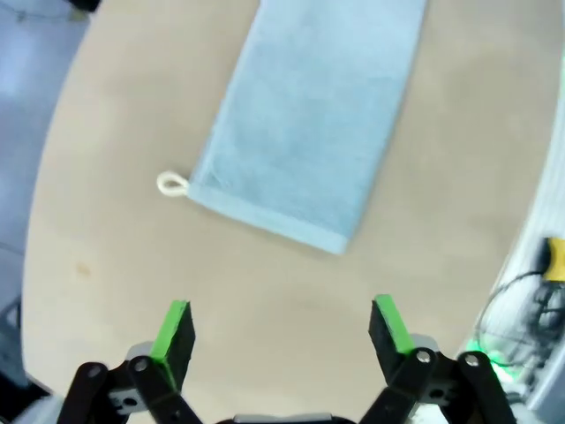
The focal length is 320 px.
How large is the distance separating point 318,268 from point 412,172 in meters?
0.144

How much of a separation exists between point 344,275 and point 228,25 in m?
0.295

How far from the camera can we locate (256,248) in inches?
13.07

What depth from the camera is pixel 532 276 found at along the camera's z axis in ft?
1.614

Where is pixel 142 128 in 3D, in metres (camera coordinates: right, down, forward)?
(-0.147, -0.094, 0.308)

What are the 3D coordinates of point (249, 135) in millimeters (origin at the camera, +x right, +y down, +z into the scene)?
(-32, -82, 310)

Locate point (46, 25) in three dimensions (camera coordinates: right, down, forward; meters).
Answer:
(-1.154, -0.945, 1.046)

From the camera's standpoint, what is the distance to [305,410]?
0.373 m

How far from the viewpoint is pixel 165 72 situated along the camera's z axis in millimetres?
298

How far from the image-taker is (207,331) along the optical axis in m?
0.349

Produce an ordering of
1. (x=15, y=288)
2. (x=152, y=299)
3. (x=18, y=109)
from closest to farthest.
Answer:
(x=152, y=299) < (x=18, y=109) < (x=15, y=288)

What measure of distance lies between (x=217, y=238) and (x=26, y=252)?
276 millimetres

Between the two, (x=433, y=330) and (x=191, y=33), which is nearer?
(x=191, y=33)

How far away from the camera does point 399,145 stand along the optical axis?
31.4 cm

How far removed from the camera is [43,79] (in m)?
1.096

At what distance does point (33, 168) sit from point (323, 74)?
1.487m

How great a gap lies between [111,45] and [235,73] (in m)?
0.154

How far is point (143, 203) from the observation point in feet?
1.056

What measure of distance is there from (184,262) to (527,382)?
787mm

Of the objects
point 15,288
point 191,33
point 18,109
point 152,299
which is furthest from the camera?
point 15,288

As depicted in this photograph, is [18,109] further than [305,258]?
Yes

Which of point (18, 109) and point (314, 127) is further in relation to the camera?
point (18, 109)

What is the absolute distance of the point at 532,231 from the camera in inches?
18.82
